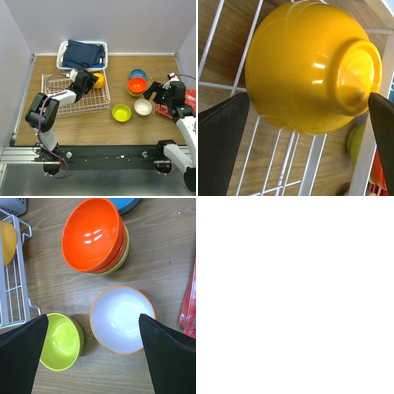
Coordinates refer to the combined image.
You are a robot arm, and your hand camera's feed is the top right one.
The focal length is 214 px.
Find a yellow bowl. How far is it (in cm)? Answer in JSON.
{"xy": [305, 75], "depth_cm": 12.7}
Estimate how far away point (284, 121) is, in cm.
14.7
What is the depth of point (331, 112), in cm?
14.0
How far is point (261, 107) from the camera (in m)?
0.148
